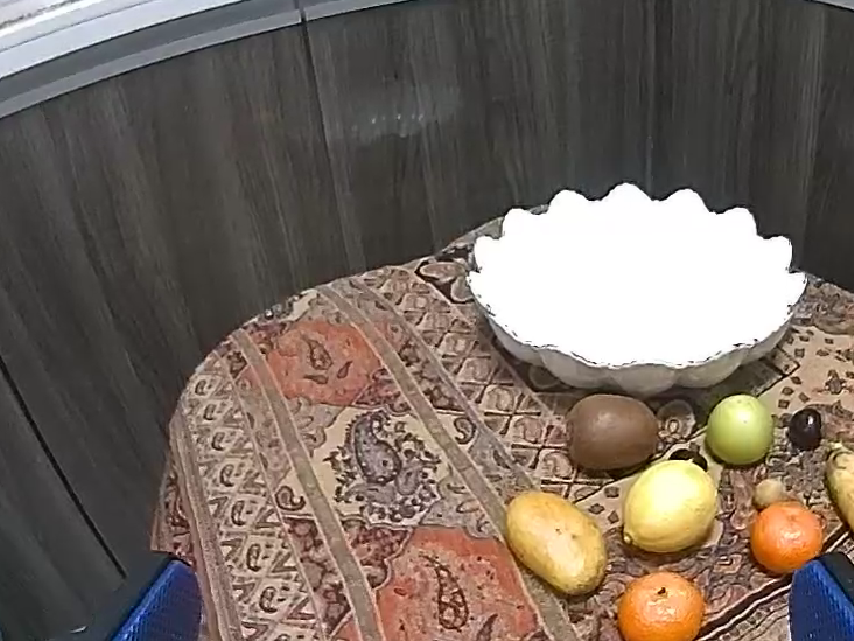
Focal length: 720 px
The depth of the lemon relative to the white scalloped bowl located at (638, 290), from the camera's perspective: closer.
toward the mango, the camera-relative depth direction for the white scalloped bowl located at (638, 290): closer
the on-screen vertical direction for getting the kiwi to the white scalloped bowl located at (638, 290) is up
